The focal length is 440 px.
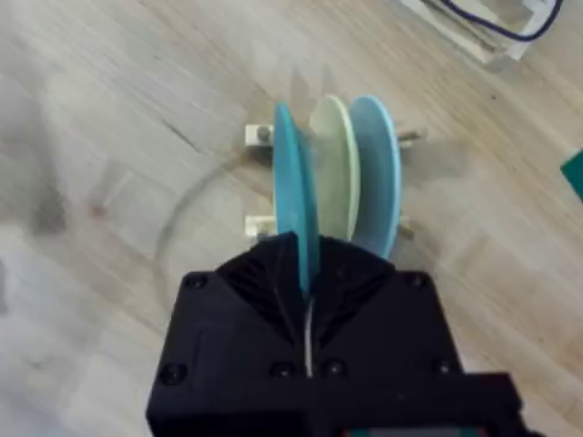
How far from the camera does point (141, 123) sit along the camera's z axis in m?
0.336

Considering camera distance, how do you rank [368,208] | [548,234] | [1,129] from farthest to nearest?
[548,234] → [1,129] → [368,208]

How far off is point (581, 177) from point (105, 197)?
1.252ft

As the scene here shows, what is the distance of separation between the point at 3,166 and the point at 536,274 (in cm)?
43.0

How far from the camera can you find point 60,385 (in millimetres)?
356

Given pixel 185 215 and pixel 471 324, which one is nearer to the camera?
pixel 185 215

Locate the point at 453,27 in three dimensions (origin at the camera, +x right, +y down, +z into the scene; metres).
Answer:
(0.123, -0.146, 0.332)

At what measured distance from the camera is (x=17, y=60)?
1.067 ft

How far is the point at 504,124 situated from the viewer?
352 millimetres

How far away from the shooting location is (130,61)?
330 millimetres

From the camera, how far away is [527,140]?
1.164 feet

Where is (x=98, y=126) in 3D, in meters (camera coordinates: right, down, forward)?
(-0.143, -0.069, 0.334)

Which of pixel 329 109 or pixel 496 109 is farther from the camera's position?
pixel 496 109

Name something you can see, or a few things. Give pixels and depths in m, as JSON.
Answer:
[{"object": "pale-blue disc", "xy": [379, 170], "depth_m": 0.251}, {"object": "pale yellow plate", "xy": [334, 158], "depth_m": 0.258}]

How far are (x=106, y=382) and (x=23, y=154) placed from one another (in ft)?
0.613

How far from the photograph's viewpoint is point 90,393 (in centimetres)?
35.8

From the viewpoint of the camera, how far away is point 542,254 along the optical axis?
1.206ft

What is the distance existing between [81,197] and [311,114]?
7.23 inches
